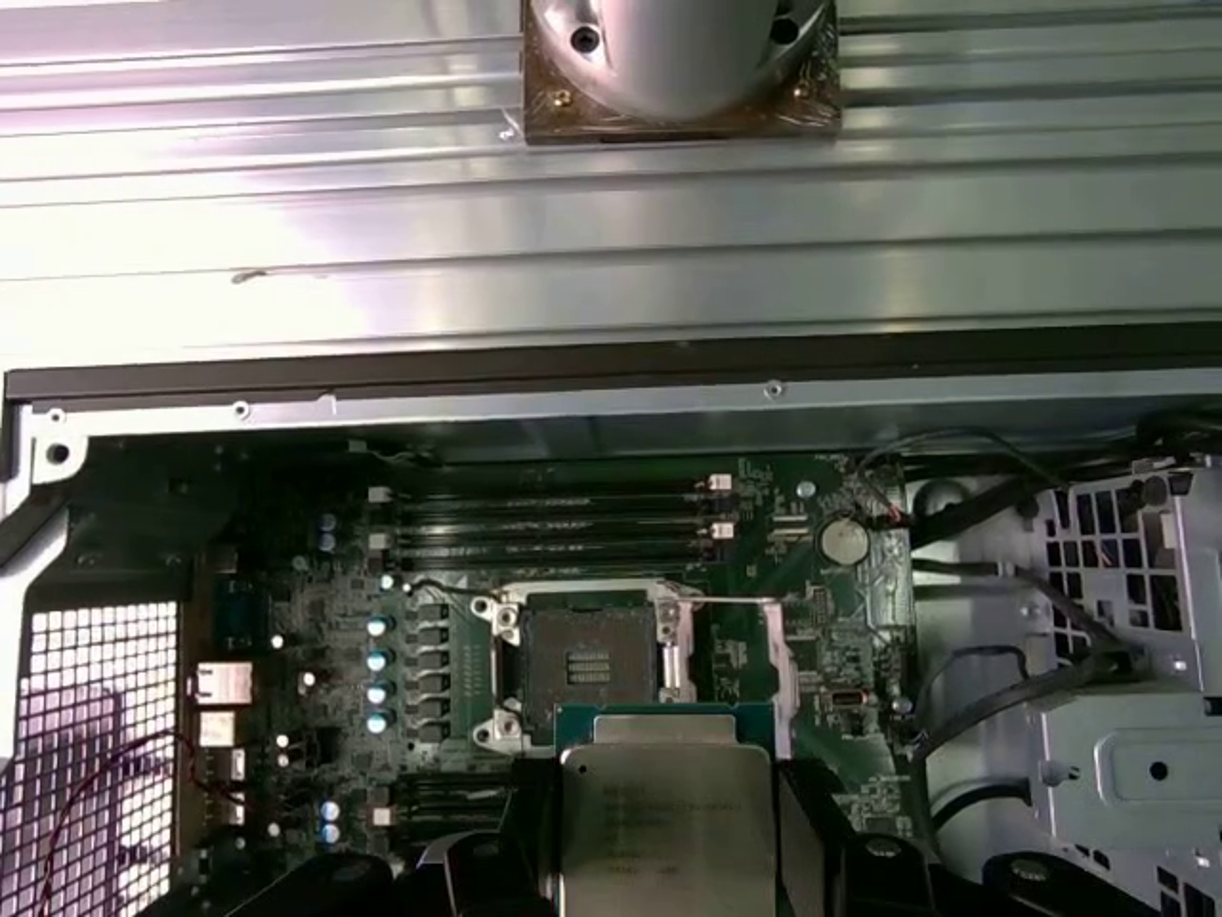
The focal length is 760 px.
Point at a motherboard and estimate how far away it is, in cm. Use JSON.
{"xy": [417, 612], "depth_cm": 33.5}
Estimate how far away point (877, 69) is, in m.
0.39
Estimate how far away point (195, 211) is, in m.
0.39
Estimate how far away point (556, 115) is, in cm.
38.1
